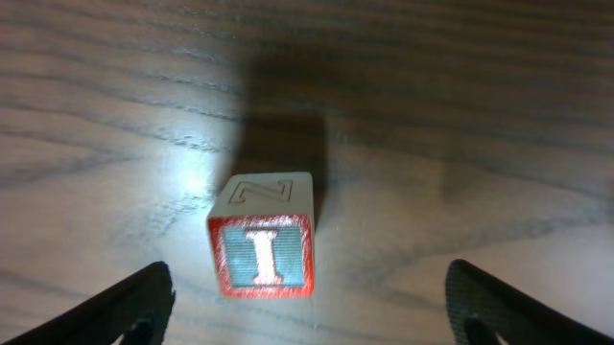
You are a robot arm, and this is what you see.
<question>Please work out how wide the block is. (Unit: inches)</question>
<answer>The block has a width of 1.2 inches.</answer>
